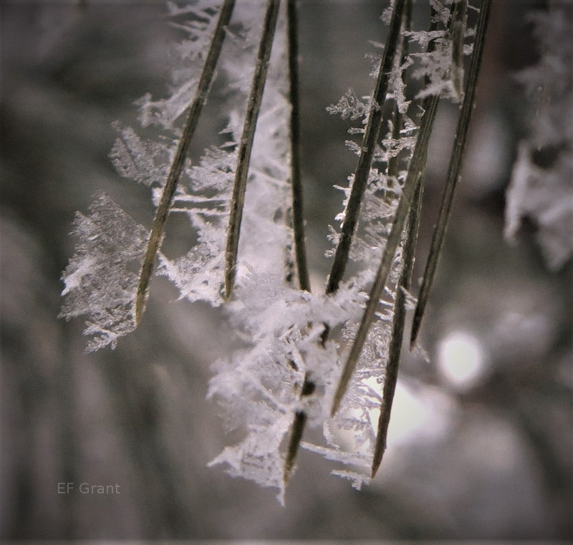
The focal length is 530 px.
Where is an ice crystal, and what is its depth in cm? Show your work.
Pixel: (103, 271)
Edges: (97, 349), (109, 197)
Apparent size = √((109 − 97)² + (349 − 197)²) = 152 px
Real size ≈ 1.4 cm
Distance from the camera = focal length × real size / apparent size = 530 × 1.4 / 152 = 4.9 cm
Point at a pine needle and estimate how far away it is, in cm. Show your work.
Pixel: (391, 246)
Edges: (333, 415), (438, 97)
Apparent size = √((438 − 333)² + (415 − 97)²) = 335 px
Real size ≈ 2.8 cm
Distance from the camera = focal length × real size / apparent size = 530 × 2.8 / 335 = 4.4 cm
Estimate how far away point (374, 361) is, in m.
0.050
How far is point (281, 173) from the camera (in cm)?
5.7
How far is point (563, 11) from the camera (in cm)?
3.8
